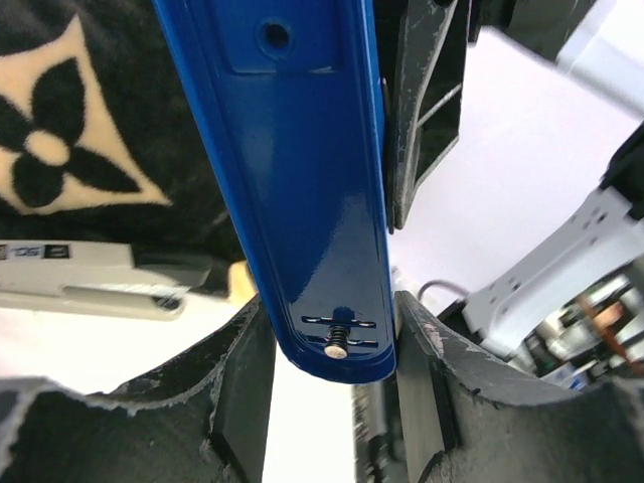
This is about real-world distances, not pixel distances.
Euclidean distance pixel (149, 21) to pixel (230, 69) = 0.28 metres
Euclidean distance pixel (523, 127) to pixel (111, 91) = 0.61 metres
Euclidean distance pixel (171, 275) to pixel (186, 310) = 0.07 metres
nearer item, pixel (492, 110) vs pixel (171, 275) = Pixel (171, 275)
